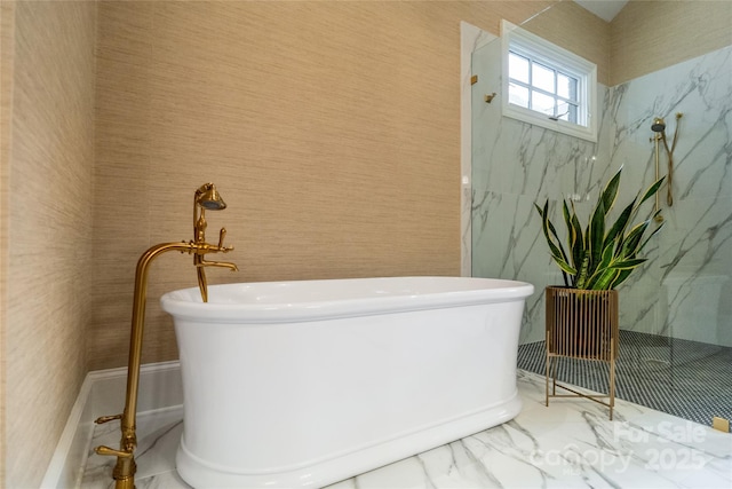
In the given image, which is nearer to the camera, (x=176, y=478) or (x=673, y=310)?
(x=176, y=478)

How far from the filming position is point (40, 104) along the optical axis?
30.0 inches

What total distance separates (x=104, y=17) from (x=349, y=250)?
1.36 meters

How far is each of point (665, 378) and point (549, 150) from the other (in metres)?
1.33

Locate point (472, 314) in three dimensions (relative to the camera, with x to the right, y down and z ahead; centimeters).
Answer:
(37, 24, 138)

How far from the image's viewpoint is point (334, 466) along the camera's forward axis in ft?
3.68

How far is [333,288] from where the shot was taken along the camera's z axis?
69.4 inches

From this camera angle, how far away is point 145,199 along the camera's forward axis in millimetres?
1567

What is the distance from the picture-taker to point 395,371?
1227 millimetres

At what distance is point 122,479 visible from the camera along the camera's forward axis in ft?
3.46

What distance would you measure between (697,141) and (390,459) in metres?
1.84

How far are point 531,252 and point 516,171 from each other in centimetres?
51

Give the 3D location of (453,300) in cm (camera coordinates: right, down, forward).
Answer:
(29, 18, 131)

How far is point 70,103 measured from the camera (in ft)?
3.56

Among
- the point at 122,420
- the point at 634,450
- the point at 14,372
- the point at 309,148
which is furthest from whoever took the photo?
the point at 309,148

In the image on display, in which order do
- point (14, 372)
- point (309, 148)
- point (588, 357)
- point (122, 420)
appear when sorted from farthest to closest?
1. point (309, 148)
2. point (588, 357)
3. point (122, 420)
4. point (14, 372)

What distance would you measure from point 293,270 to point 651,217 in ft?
5.35

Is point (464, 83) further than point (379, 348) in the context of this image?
Yes

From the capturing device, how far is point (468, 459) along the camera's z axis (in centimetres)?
125

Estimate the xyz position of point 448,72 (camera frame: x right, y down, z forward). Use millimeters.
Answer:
(502, -1039, 2434)

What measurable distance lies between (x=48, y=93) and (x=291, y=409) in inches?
35.8

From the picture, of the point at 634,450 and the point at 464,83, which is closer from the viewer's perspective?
the point at 634,450

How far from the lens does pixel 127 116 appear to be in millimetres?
1541
